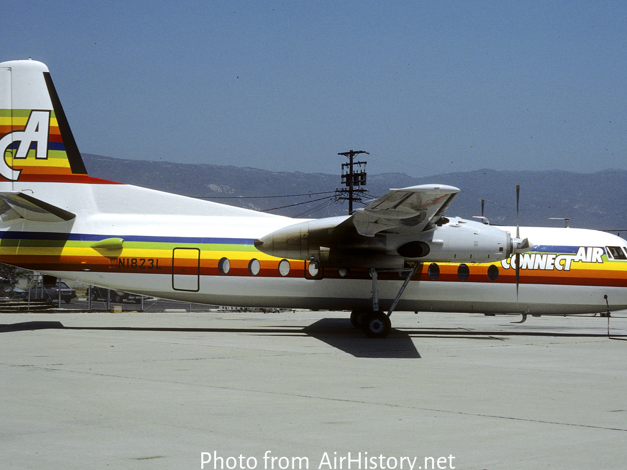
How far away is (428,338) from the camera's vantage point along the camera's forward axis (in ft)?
67.5

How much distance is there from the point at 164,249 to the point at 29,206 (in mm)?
3796

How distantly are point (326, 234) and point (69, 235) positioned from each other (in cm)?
742

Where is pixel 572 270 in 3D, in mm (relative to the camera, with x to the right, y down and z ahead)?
(7793, 1081, 21241)

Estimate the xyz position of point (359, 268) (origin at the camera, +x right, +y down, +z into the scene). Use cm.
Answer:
(132, 96, 2035)

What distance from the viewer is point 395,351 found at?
16.3m

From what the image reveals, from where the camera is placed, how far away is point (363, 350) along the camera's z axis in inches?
641

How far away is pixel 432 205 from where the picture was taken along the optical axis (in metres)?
16.8

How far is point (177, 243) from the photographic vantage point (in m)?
20.6

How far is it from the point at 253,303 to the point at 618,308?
11039mm

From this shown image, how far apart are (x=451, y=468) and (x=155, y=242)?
1584cm

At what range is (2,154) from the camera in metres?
20.8

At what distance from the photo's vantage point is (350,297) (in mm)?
20758

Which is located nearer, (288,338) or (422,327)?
(288,338)

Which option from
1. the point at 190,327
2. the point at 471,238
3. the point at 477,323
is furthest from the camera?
the point at 477,323

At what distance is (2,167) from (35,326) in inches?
189

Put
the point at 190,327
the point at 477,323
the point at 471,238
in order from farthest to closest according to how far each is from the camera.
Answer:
1. the point at 477,323
2. the point at 190,327
3. the point at 471,238

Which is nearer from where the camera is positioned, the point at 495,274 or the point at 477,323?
the point at 495,274

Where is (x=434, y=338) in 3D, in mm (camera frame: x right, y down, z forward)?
(3573, 3044, 20894)

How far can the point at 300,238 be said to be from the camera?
19354 millimetres

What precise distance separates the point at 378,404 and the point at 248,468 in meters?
3.56

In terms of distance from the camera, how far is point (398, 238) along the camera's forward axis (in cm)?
1918
